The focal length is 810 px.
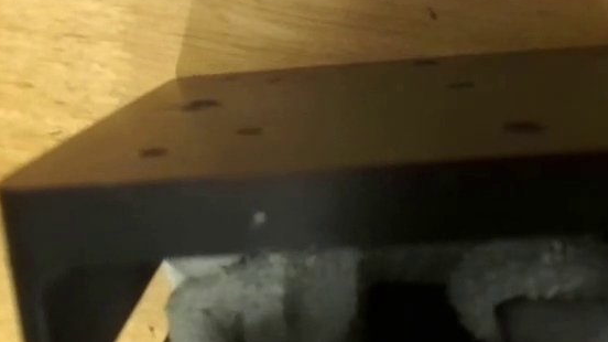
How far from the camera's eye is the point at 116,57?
0.742 feet

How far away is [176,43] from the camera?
22.5 cm

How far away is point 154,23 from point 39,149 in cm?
5.0

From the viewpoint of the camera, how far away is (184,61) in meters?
0.23

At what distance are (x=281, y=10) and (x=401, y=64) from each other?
0.123 feet

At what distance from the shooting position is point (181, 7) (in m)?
0.22

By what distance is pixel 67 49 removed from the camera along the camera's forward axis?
226 mm

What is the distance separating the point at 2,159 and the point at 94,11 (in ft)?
0.17

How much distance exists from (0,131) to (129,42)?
4.6 cm

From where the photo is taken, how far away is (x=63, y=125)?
0.23 m

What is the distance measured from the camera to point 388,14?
0.22 meters

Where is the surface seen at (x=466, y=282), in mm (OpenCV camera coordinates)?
(33, 23, 167)

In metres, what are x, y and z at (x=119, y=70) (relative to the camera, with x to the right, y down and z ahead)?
(-0.052, -0.028, 0.227)

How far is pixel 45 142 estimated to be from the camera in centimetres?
23.1

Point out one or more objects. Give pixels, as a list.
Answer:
- white towel [274, 313]
